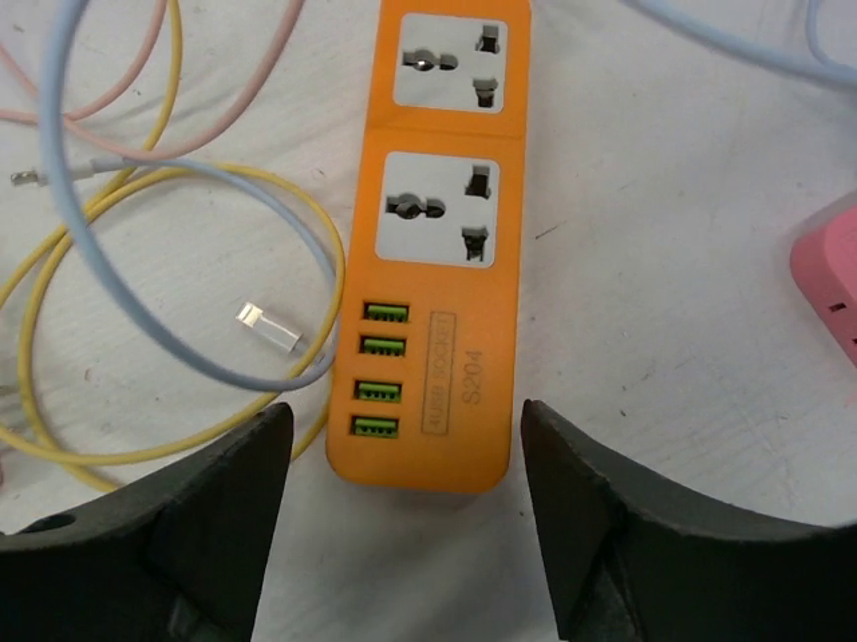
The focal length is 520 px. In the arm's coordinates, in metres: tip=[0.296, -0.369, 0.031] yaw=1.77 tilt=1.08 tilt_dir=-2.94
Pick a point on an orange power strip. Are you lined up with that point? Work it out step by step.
Orange power strip: pixel (423, 375)
Going straight down, the gripper lands at: (408, 411)
Error right in the image ~ 0.004 m
Error up in the image ~ 0.009 m
Image right, in the arm's axes = (cos(yaw), sin(yaw)) = (cos(1.77), sin(1.77)) = (-0.198, 0.980)
Image up, in the arm's axes = (-sin(yaw), cos(yaw)) = (-0.980, -0.198)
Move = error right * image right + error up * image up = 0.004 * (-0.198, 0.980) + 0.009 * (-0.980, -0.198) = (-0.010, 0.002) m
Goal = tip + move = (0.296, -0.369) + (-0.010, 0.002) = (0.286, -0.367) m
Distance to move = sqrt((-0.010)**2 + 0.002**2) = 0.010 m
Lined up (within 0.02 m)? 0.010 < 0.02, so yes
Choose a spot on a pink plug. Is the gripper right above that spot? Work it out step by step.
Pink plug: pixel (825, 253)
Going straight down, the gripper lands at: (408, 411)
Error right in the image ~ 0.136 m
Error up in the image ~ 0.052 m
Image right, in the arm's axes = (cos(yaw), sin(yaw)) = (cos(1.77), sin(1.77)) = (-0.198, 0.980)
Image up, in the arm's axes = (-sin(yaw), cos(yaw)) = (-0.980, -0.198)
Move = error right * image right + error up * image up = 0.136 * (-0.198, 0.980) + 0.052 * (-0.980, -0.198) = (-0.078, 0.123) m
Goal = tip + move = (0.296, -0.369) + (-0.078, 0.123) = (0.218, -0.246) m
Distance to move = sqrt((-0.078)**2 + 0.123**2) = 0.146 m
Lined up (within 0.02 m)? 0.146 >= 0.02, so no
